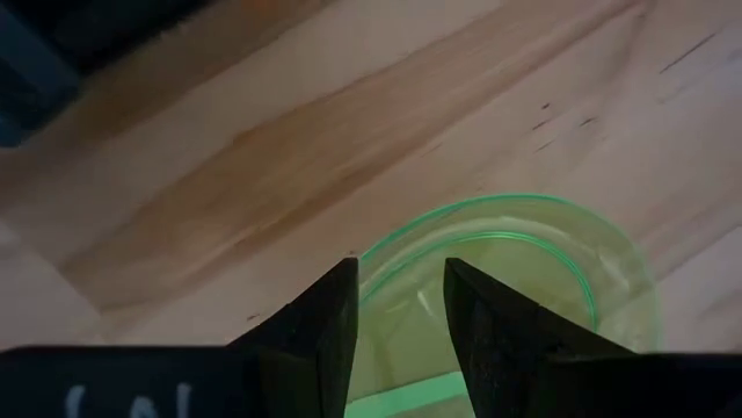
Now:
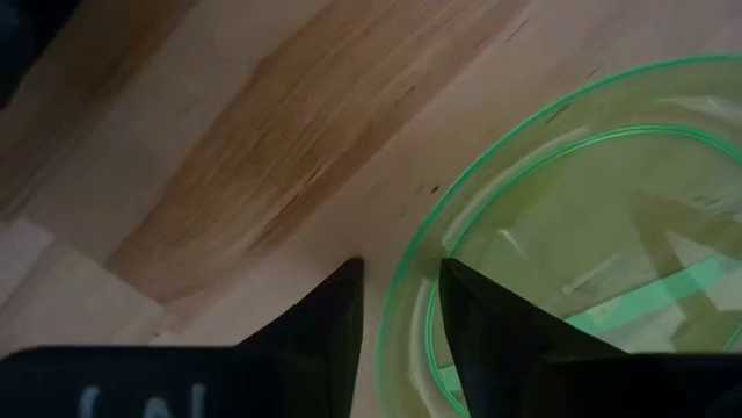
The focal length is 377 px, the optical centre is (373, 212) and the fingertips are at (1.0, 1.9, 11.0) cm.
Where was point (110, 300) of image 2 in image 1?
[54, 302]
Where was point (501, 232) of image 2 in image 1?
[417, 296]
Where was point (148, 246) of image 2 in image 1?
[106, 260]
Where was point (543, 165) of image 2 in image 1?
[439, 250]
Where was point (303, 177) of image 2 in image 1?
[254, 223]
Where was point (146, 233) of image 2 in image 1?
[108, 249]
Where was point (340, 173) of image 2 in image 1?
[284, 226]
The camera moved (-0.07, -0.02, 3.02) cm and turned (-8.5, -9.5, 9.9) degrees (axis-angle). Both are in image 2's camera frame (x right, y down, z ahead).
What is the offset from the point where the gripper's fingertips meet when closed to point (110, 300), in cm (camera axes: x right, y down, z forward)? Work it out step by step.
In image 1: (54, 302)
Lens distortion: small
Corrected for the turn = (54, 302) rotated by (8.5, 9.5, -9.9) degrees = (168, 279)
Disparity in x = 168 - 110 = 58 px
Pixels from centre = 168 - 373 = -205 px
Depth = (focal length × move right - pixels from centre × move ahead) / disparity = (377 × (-0.07) - (-205) × 3.02) / 58 = (-26.39 - (-619.1)) / 58 = 592.71 / 58 = 10.2 cm
Right of the camera = (x - centre x) × depth / focal length = (110 - 373) × 10.2 / 377 = -7.1 cm
Down from the camera = (y - centre y) × depth / focal length = (300 - 212) × 10.2 / 377 = 2.4 cm
Offset = (right, down, depth) - fingertips = (-7.1, 2.4, 10.2) - (1.0, 1.9, 11.0) = (-8.1, 0.5, -0.8) cm
Between the fingers? no
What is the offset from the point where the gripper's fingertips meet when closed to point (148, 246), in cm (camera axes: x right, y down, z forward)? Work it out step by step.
In image 1: (106, 260)
Lens distortion: small
Corrected for the turn = (106, 260) rotated by (8.5, 9.5, -9.9) degrees = (200, 237)
Disparity in x = 200 - 148 = 52 px
Pixels from centre = 200 - 373 = -173 px
Depth = (focal length × move right - pixels from centre × move ahead) / disparity = (377 × (-0.07) - (-173) × 3.02) / 52 = (-26.39 - (-522.46)) / 52 = 496.07 / 52 = 9.5 cm
Right of the camera = (x - centre x) × depth / focal length = (148 - 373) × 9.5 / 377 = -5.7 cm
Down from the camera = (y - centre y) × depth / focal length = (246 - 212) × 9.5 / 377 = 0.9 cm
Offset = (right, down, depth) - fingertips = (-5.7, 0.9, 9.5) - (1.0, 1.9, 11.0) = (-6.7, -1.0, -1.5) cm
Between the fingers? no
